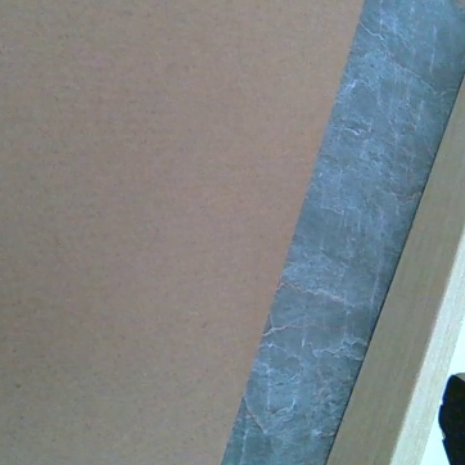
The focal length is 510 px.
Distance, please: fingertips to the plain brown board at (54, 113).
0.081 metres
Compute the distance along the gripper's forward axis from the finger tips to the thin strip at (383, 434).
0.068 metres
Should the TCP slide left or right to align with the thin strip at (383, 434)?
right
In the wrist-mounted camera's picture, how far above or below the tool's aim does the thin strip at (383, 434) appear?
down 0.087 metres
